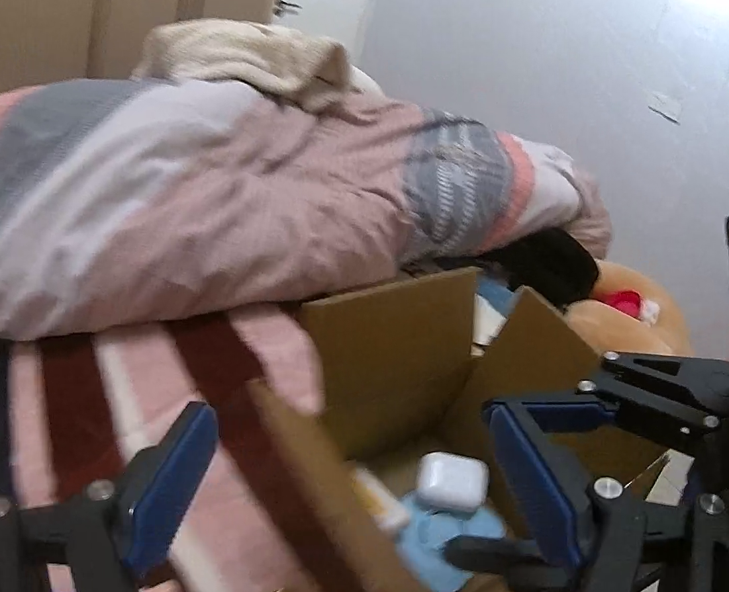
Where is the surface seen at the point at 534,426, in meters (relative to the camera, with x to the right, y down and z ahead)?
(0.047, 0.036, 0.100)

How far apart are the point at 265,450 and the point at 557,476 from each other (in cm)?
27.9

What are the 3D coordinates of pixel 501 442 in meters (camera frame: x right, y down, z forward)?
(0.041, 0.043, 0.110)

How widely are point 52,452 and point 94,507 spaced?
291mm

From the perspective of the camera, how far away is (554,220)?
0.631 metres

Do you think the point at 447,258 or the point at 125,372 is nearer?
the point at 125,372

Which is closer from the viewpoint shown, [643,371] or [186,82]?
[643,371]

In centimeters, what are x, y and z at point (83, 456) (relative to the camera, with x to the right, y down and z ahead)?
(-23.1, 13.3, 25.7)

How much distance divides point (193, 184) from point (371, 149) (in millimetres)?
343

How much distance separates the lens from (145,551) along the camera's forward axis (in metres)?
0.061

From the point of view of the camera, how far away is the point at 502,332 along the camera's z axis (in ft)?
0.927

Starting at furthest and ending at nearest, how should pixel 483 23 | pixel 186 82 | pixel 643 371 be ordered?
1. pixel 483 23
2. pixel 186 82
3. pixel 643 371

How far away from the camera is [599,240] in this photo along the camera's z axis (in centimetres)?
69.4

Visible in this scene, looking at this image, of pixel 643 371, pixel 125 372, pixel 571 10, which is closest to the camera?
pixel 643 371

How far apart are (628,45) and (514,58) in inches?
26.34

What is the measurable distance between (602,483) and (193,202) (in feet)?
1.451

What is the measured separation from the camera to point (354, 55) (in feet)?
8.974

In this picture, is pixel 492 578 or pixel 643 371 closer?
pixel 643 371

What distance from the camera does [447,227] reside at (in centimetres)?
54.6

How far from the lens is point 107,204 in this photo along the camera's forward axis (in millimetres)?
359

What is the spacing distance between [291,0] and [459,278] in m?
2.788

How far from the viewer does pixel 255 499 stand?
0.277 meters

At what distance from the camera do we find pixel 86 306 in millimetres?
335
